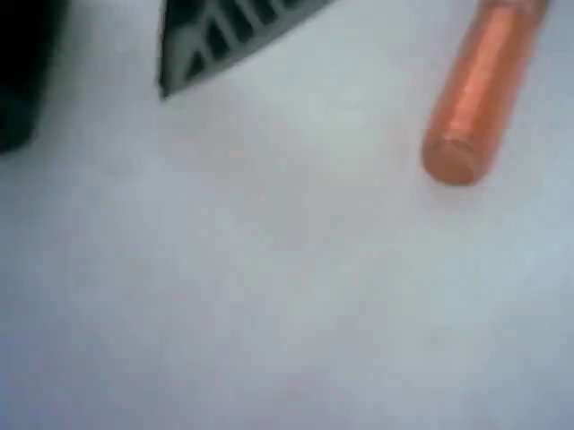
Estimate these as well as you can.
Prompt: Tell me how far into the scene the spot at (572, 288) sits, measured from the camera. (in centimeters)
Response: 15.0 cm from the camera.

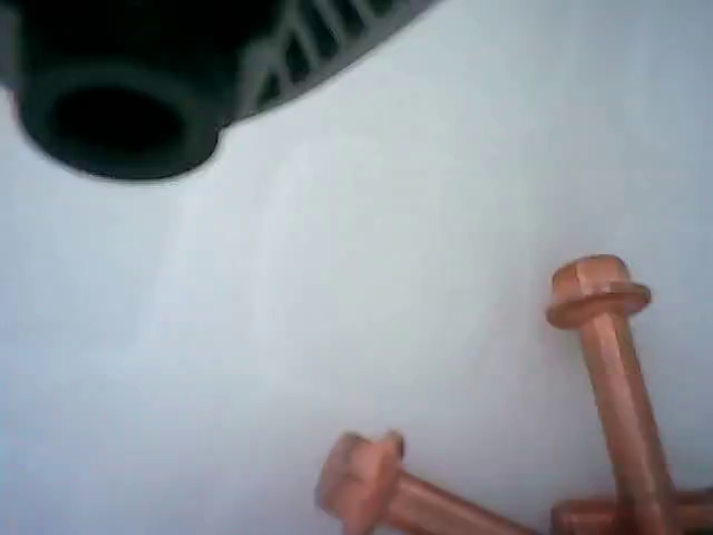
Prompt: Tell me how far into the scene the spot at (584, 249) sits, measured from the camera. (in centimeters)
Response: 22.9 cm from the camera.

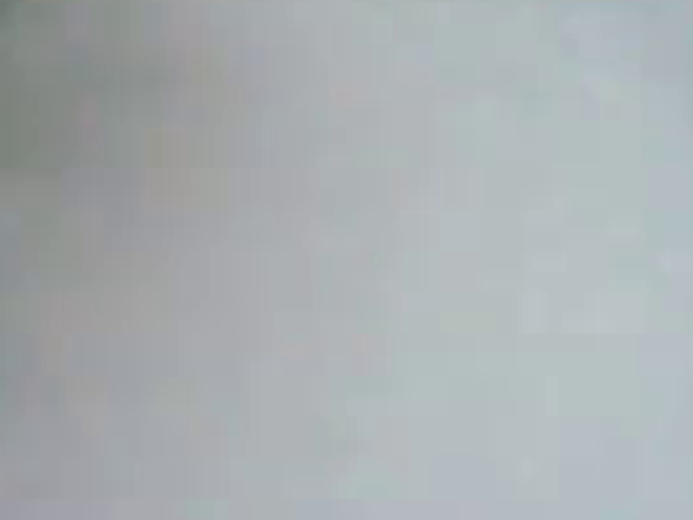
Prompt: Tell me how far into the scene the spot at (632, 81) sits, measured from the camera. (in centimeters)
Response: 14.0 cm from the camera.

